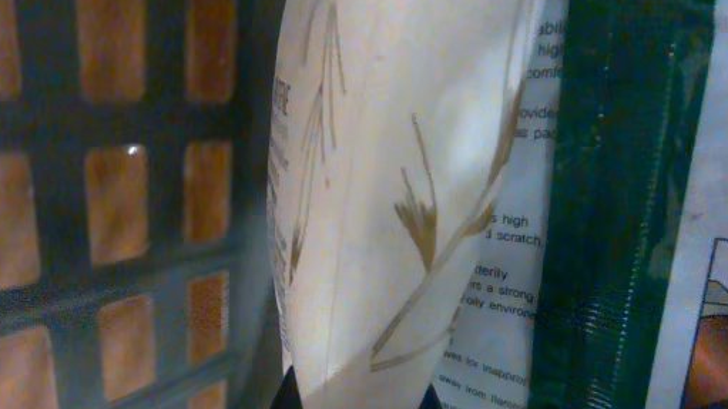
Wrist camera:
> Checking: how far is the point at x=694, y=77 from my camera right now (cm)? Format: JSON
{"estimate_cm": 8.1}
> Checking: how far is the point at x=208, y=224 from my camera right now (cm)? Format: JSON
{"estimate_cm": 11.8}
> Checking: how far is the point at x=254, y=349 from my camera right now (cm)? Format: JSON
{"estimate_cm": 14.1}
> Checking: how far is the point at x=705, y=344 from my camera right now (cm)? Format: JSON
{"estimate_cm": 8.2}
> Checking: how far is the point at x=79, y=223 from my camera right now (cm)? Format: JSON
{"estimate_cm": 9.4}
